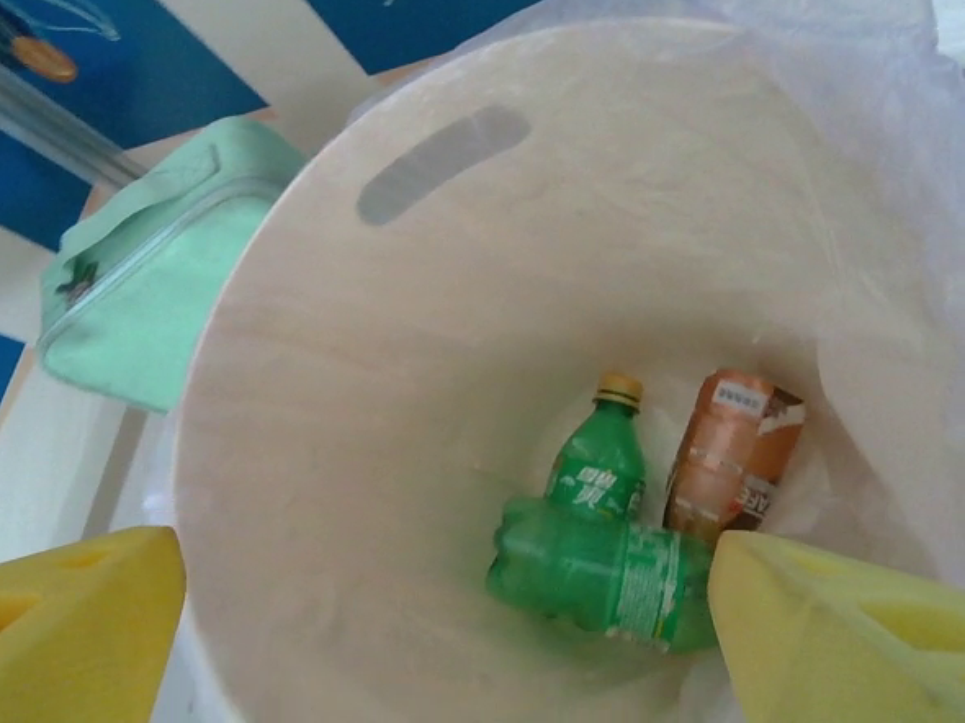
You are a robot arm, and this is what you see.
Is the yellow-capped green bottle located at <597, 468> beyond where the jaws end up after a 370mm advance along their pointing direction?
A: Yes
B: No
Answer: B
How far is it, along the gripper's heading, from the fingertips to the orange-labelled bottle located at <728, 453>?
A: 228mm
B: 1924mm
C: 945mm
D: 464mm
Answer: A
Figure out whether the yellow-capped green bottle located at <597, 468> lies left or right of the hand.
A: left
B: right
Answer: B
Could you work out how far sideways the hand needs to shift to line up with the orange-labelled bottle located at <728, 453>?
A: left 162mm
B: right 162mm
Answer: B
